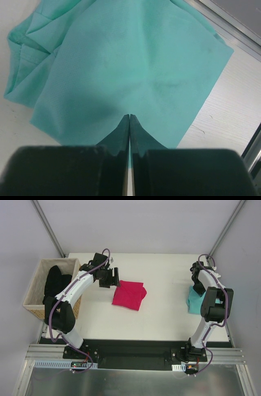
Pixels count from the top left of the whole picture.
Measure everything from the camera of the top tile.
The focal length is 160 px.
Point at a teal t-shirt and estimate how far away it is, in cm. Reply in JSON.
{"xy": [122, 61], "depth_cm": 15.4}
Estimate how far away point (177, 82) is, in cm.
18.7
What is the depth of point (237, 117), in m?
0.267
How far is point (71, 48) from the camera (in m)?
0.144
